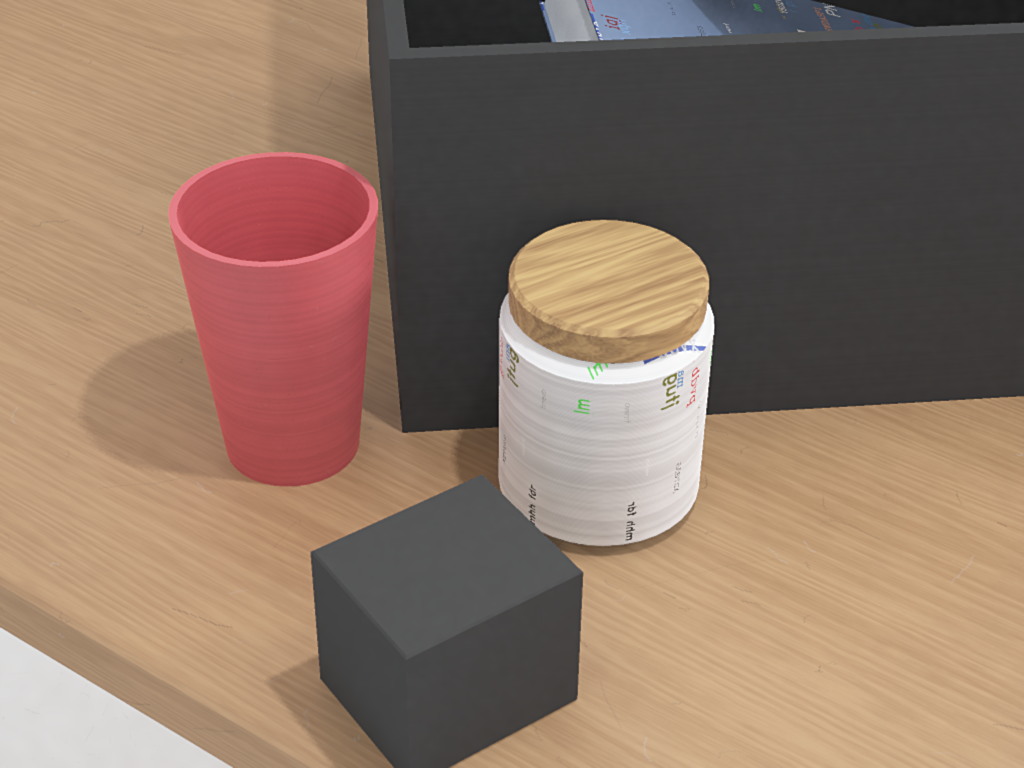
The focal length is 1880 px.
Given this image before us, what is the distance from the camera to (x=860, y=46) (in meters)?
0.671

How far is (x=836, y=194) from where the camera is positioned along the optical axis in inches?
27.95

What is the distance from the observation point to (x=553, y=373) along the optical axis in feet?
2.158

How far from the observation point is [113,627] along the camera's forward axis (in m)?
0.674

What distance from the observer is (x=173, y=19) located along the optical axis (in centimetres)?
103.6

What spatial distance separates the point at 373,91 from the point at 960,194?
32.8 centimetres

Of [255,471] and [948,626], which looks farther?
[255,471]

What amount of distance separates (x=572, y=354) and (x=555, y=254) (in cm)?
4.6

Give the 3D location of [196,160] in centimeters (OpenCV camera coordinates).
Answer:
(-15.5, -11.0, 92.2)

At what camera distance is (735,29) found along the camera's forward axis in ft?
2.783

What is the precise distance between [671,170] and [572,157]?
0.125ft

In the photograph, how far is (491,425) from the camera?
0.763 m

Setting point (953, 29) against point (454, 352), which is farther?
point (454, 352)

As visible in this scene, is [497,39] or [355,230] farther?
[497,39]

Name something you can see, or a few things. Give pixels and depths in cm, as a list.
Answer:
- box [447,625]: 59.0 cm
- jar [604,381]: 65.4 cm

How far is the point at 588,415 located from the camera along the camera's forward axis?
663 mm

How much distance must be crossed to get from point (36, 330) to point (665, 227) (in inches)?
11.21

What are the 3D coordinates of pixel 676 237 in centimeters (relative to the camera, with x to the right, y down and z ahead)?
(6.3, -5.6, 71.5)
